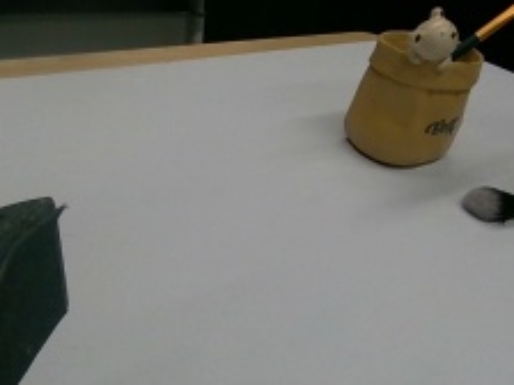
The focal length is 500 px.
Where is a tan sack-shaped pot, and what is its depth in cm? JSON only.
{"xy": [405, 118], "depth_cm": 33.5}
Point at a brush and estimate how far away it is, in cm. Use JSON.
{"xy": [492, 205], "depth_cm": 31.4}
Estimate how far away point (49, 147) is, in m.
0.320
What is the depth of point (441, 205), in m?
0.323
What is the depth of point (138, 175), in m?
0.306
